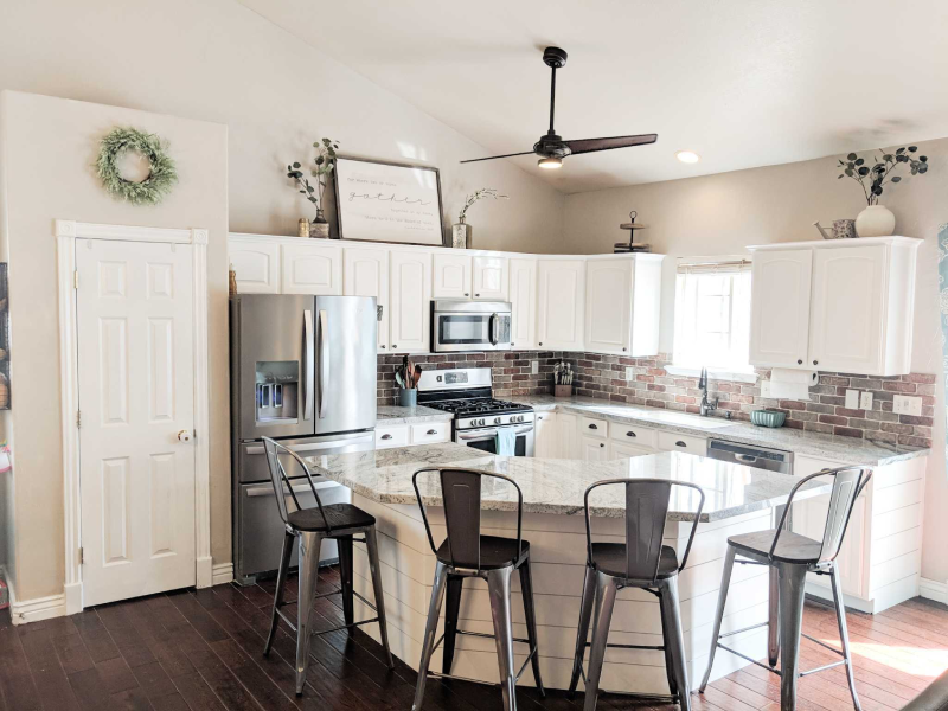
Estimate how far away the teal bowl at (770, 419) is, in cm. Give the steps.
Edge pixels: (750, 416), (785, 419)
True size ≈ 24.3 cm
Size in pixels = sqrt((785 - 750)^2 + (419 - 416)^2) = 35 px
Focal length ≈ 730 px
Depth = focal length * true size / size in pixels = 730 * 24.3 / 35 = 506.8 cm
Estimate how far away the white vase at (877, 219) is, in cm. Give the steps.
Edge pixels: (854, 221), (895, 221)
True size ≈ 24.1 cm
Size in pixels = 895 - 854 = 41 px
Depth = focal length * true size / size in pixels = 730 * 24.1 / 41 = 429.1 cm
